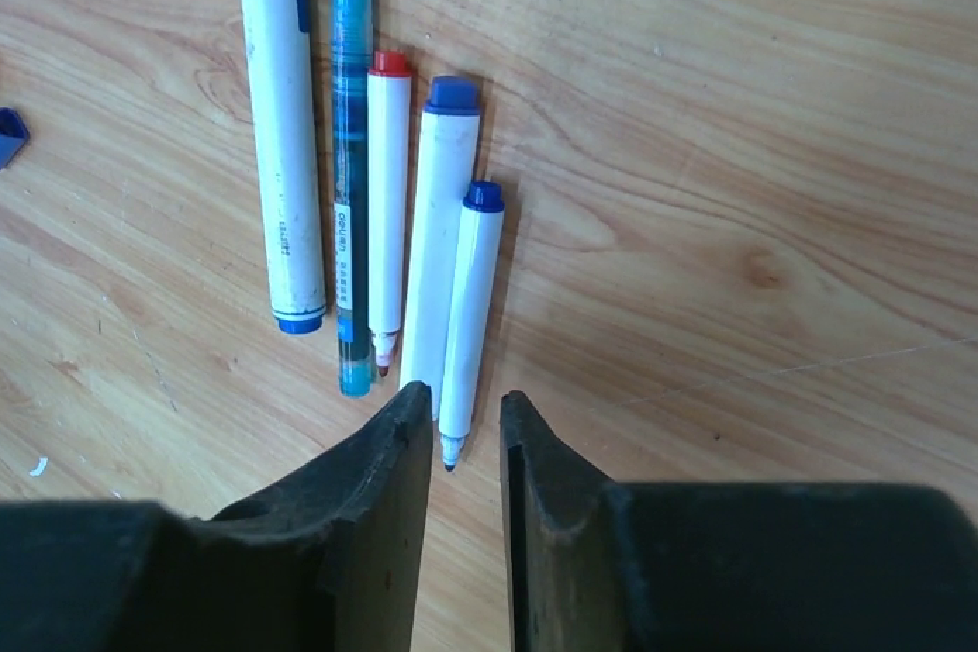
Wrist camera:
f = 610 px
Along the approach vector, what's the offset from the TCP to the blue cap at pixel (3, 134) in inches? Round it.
4 in
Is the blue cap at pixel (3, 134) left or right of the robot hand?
Left
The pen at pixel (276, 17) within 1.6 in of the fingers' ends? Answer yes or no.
No
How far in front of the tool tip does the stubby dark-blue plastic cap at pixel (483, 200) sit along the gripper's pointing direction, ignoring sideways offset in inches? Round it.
1 in
